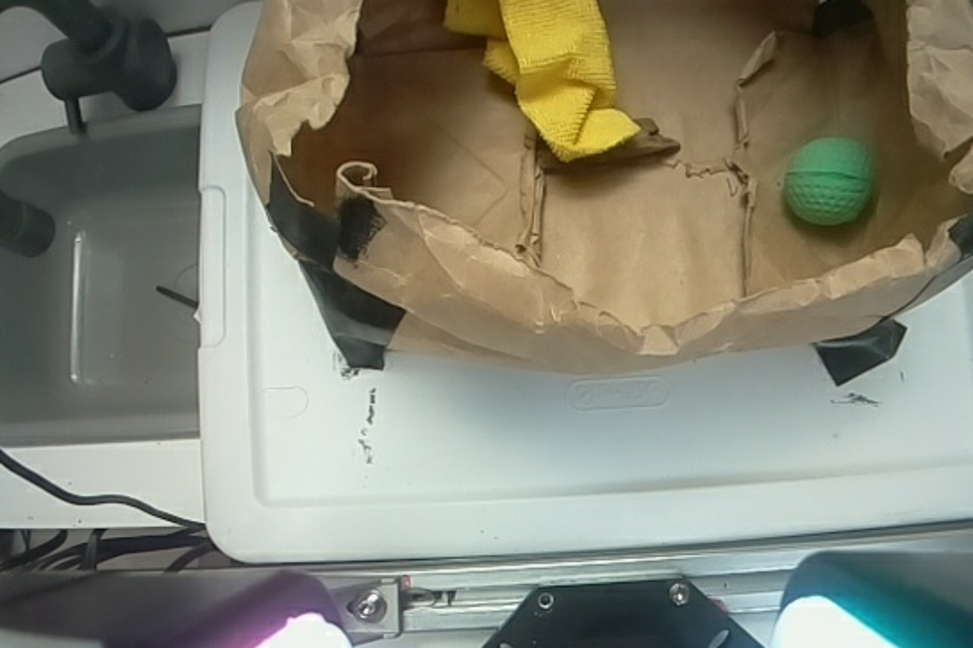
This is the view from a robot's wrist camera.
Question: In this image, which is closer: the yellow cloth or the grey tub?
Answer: The yellow cloth, it seems.

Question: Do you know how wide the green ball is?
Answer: I'd say 38 mm.

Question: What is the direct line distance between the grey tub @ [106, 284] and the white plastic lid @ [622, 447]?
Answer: They're about 296 mm apart.

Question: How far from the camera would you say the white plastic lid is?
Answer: It's 283 mm away.

